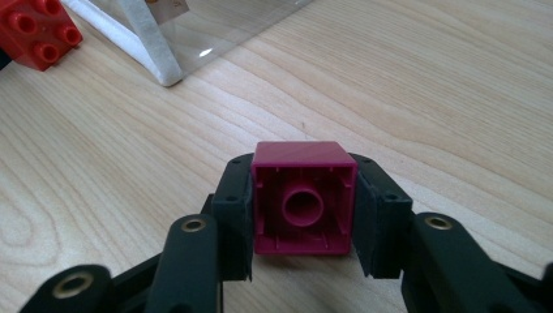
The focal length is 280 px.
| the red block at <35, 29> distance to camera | 5 inches |
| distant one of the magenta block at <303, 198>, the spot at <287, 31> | the spot at <287, 31> |
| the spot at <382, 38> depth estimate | 7 inches |
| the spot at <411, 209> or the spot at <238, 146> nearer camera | the spot at <411, 209> |
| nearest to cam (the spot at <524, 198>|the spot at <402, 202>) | the spot at <402, 202> |
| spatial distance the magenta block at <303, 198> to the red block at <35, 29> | 6 inches |
